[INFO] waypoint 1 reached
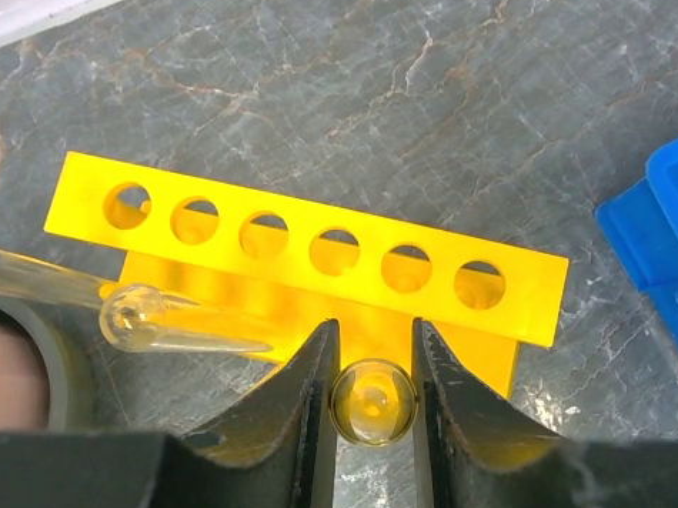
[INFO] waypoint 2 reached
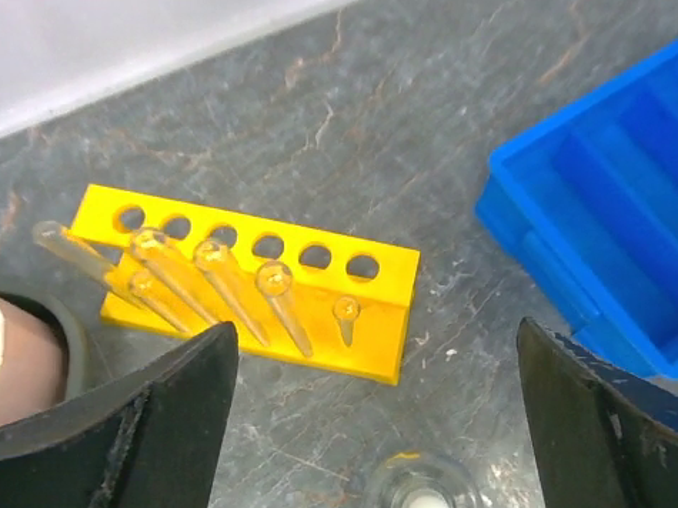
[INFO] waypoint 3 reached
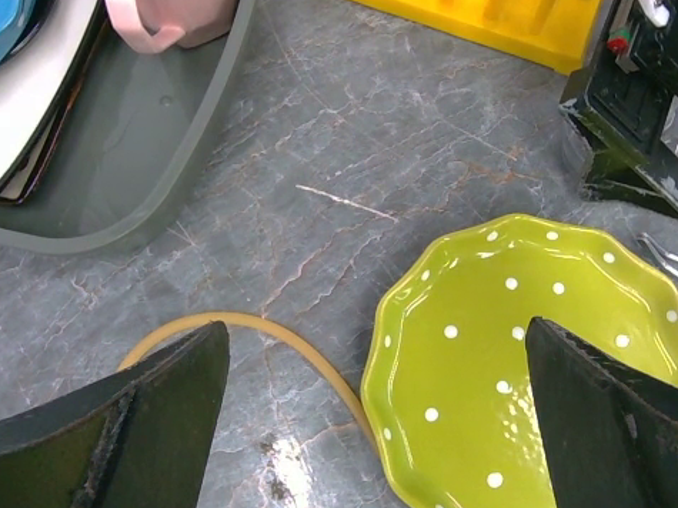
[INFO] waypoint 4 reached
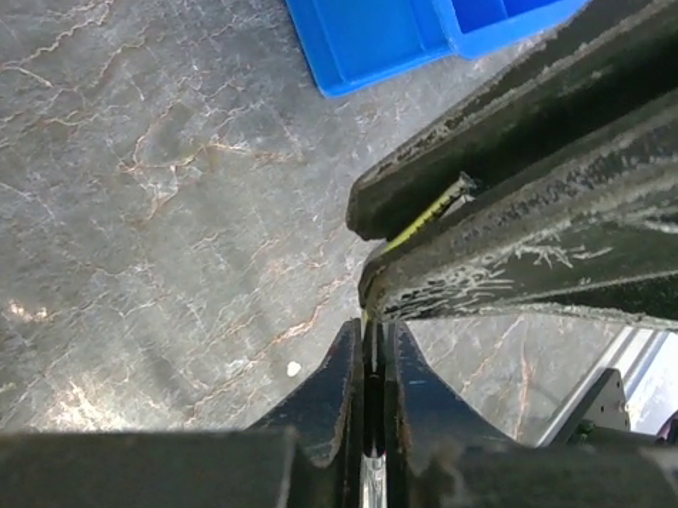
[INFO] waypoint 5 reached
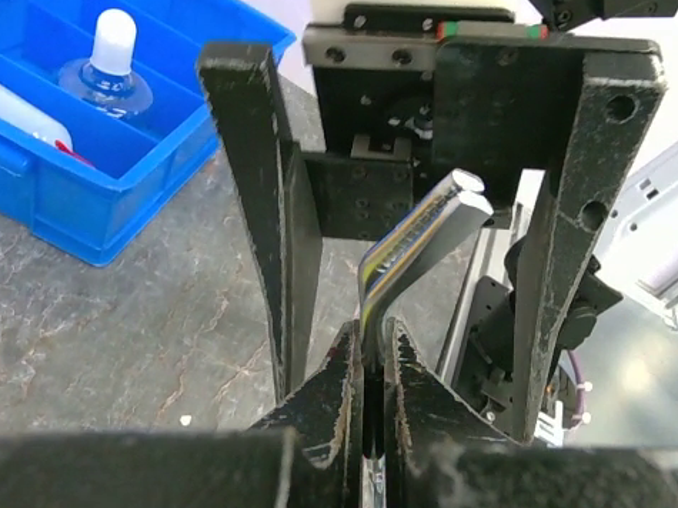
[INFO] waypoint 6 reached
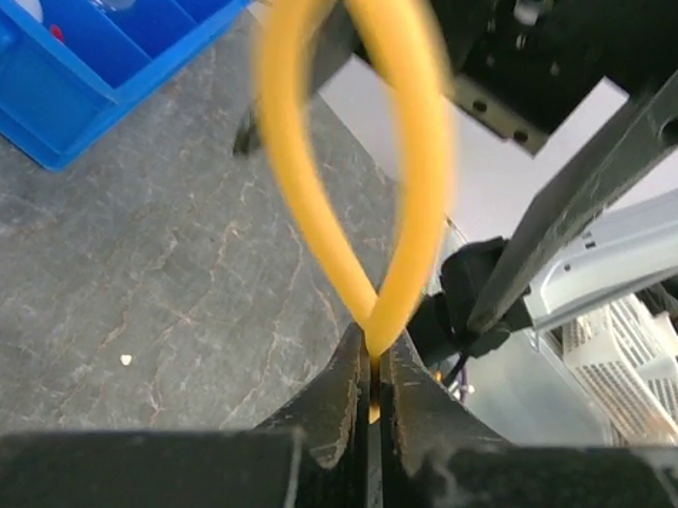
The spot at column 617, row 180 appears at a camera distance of 0.158 m.
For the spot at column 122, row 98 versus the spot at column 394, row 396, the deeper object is the spot at column 122, row 98.
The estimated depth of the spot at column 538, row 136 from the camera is 0.210 m.
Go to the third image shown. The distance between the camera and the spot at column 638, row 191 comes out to 0.284 m.
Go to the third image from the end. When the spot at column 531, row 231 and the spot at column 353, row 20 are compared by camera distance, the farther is the spot at column 353, row 20.
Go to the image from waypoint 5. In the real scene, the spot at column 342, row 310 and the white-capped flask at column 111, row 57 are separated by 0.269 m, point to point.
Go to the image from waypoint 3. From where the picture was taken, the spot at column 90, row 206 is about 0.369 m away.
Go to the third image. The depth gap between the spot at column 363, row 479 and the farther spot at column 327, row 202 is 0.048 m.
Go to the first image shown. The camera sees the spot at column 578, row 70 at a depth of 0.341 m.
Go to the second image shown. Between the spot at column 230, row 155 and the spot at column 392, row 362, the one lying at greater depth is the spot at column 230, row 155.
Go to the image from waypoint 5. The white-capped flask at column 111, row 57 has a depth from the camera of 0.442 m.
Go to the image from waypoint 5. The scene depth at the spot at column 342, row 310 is 0.489 m.
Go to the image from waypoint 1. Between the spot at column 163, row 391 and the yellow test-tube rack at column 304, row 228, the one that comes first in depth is the yellow test-tube rack at column 304, row 228.
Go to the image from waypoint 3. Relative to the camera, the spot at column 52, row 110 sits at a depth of 0.356 m.
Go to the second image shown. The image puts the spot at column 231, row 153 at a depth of 0.504 m.
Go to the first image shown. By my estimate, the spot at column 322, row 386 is 0.107 m from the camera.
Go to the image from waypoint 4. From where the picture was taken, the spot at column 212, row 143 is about 0.236 m away.
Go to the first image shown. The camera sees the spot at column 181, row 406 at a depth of 0.328 m.
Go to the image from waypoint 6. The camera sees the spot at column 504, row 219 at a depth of 0.804 m.
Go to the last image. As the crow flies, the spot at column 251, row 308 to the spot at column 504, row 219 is 0.482 m.
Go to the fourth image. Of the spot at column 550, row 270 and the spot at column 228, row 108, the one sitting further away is the spot at column 228, row 108.
